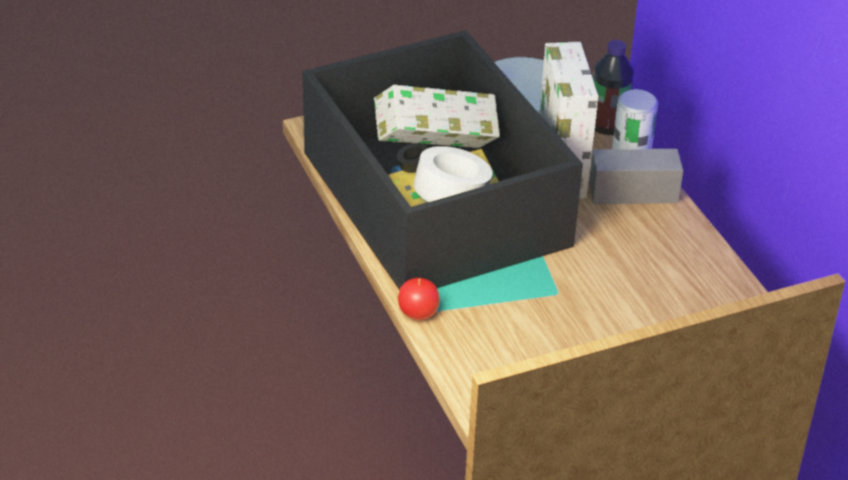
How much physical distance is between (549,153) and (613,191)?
166 millimetres

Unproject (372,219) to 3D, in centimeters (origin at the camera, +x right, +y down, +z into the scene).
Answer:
(-8.1, -3.2, 274.6)

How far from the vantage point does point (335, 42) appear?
480.4 centimetres

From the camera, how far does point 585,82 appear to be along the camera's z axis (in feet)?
9.175

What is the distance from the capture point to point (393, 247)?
269.2 centimetres

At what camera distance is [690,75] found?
3092 mm

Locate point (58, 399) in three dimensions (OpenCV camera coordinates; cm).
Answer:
(-78.1, 34.1, 375.0)

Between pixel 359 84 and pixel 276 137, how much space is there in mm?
1572

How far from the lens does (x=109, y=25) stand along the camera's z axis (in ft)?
15.867

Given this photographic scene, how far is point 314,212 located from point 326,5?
0.913 meters

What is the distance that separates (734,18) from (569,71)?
1.008 ft

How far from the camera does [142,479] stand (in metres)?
3.585

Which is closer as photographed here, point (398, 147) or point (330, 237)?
point (398, 147)

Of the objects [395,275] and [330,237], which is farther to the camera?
[330,237]

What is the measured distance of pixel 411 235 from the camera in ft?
8.627

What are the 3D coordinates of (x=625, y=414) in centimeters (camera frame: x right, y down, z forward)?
(29.1, 25.2, 253.4)

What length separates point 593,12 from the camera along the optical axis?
495.3 cm

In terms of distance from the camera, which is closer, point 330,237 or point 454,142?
point 454,142

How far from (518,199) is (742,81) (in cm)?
49.8

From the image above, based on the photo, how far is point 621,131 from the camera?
115.35 inches

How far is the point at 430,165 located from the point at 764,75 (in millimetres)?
579

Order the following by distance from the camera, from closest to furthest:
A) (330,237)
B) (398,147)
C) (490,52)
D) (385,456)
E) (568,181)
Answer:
(568,181), (398,147), (385,456), (330,237), (490,52)

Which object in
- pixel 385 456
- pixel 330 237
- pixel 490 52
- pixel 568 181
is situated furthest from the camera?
pixel 490 52
